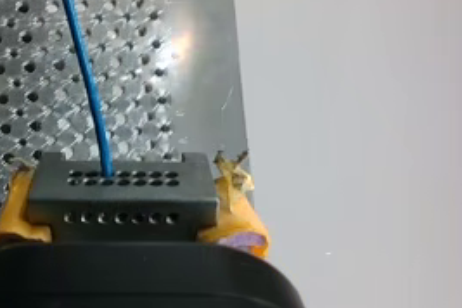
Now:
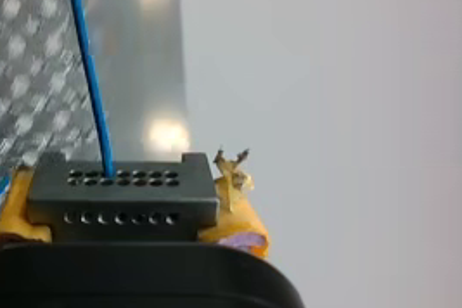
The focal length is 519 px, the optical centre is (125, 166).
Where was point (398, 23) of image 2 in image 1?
[424, 164]
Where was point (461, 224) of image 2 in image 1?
out of view
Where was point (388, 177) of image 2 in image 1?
[426, 290]
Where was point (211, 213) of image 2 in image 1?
on the gripper
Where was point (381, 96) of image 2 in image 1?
[415, 223]
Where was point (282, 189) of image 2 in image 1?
[340, 303]
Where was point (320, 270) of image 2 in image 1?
out of view
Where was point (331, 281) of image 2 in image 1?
out of view
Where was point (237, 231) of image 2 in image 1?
on the gripper
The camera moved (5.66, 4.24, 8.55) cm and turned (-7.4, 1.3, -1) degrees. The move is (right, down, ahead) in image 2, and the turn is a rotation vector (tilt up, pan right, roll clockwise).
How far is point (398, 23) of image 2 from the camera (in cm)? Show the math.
In image 1: (424, 164)
Lens distortion: small
Without the rotation = (424, 164) rotated by (7.4, -1.3, 1) degrees = (411, 102)
Shift in y = 102 - 23 = 79 px
Pixels from centre = 102 - 166 = -64 px
Depth = (focal length * move down - pixels from centre * move ahead) / shift = (519 * 4.24 - (-64) * 8.55) / 79 = (2200.56 - (-547.2)) / 79 = 2747.76 / 79 = 34.8 cm
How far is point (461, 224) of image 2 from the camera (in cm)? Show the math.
In image 1: out of view, so can't triangulate
Estimated depth: about 38.7 cm
